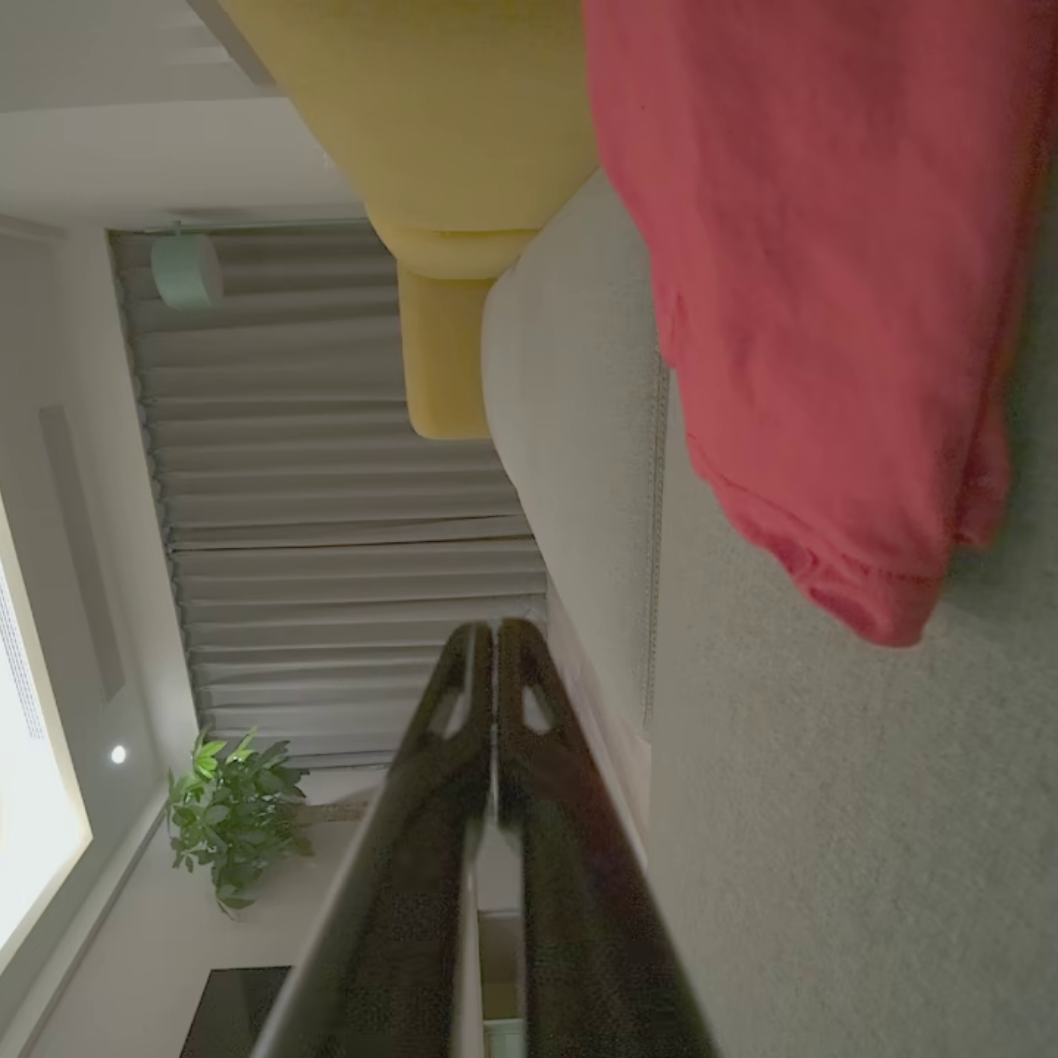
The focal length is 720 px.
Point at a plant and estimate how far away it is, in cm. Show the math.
Location: (234, 798)
Opposite edges: (175, 860), (290, 765)
Size in the image = √((290 − 175)² + (860 − 765)²) = 149 px
Actual size ≈ 66.3 cm
Depth = focal length × actual size ÷ size in the image = 720 × 66.3 ÷ 149 = 320.4 cm
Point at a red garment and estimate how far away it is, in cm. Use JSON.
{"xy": [829, 130], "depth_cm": 15.0}
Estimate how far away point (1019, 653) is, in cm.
14.5
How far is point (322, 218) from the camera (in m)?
3.342
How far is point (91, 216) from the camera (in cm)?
299.4
